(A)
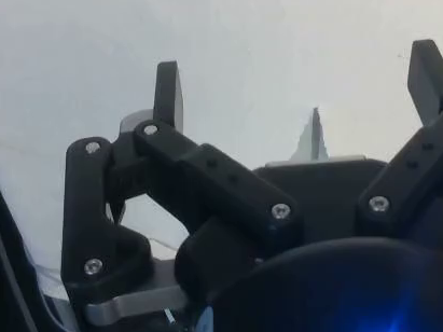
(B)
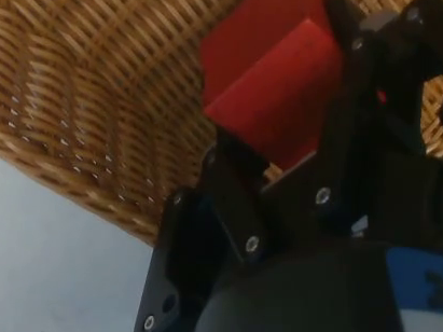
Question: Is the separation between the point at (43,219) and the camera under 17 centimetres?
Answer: No.

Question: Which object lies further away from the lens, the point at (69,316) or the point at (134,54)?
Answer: The point at (69,316).

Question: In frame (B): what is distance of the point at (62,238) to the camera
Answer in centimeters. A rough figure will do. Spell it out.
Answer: Thirty-seven centimetres.

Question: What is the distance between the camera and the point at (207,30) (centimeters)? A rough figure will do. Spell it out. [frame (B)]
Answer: Twenty-eight centimetres.

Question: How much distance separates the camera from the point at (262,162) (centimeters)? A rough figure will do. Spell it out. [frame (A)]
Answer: Seventy-seven centimetres.

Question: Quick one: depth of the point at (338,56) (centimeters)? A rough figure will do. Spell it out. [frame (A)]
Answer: Sixty-five centimetres.

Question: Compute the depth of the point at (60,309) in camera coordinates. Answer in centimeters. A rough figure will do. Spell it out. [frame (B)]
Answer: Forty-one centimetres.

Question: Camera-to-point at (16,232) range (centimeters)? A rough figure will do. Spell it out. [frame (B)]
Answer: Thirty-six centimetres.

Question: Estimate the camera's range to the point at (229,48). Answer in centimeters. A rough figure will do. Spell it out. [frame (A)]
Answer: Sixty-five centimetres.

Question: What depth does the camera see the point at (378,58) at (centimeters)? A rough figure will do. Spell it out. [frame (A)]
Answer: Sixty-five centimetres.

